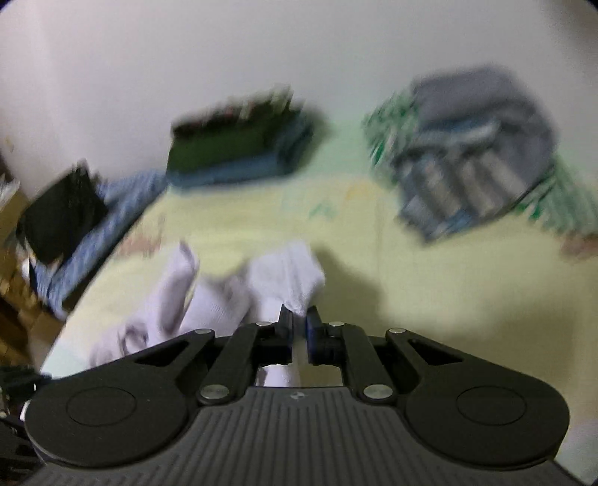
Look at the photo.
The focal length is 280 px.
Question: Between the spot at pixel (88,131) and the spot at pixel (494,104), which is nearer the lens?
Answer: spot at pixel (494,104)

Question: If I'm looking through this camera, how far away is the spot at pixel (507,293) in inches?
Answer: 7.2

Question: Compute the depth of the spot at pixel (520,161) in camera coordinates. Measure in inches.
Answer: 8.9

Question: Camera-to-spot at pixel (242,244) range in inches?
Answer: 12.4

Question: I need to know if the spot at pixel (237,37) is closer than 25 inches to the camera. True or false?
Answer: true

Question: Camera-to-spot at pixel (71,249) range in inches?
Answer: 18.5

